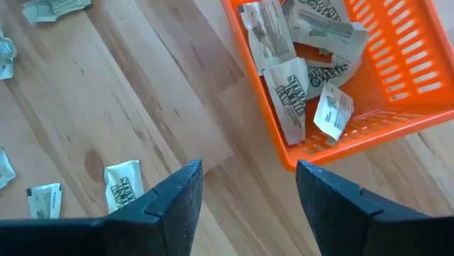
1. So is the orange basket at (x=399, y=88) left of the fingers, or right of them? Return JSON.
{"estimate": "right"}
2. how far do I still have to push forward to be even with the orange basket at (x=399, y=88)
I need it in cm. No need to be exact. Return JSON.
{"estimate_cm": 7}
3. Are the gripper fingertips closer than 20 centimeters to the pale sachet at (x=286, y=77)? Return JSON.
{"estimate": true}
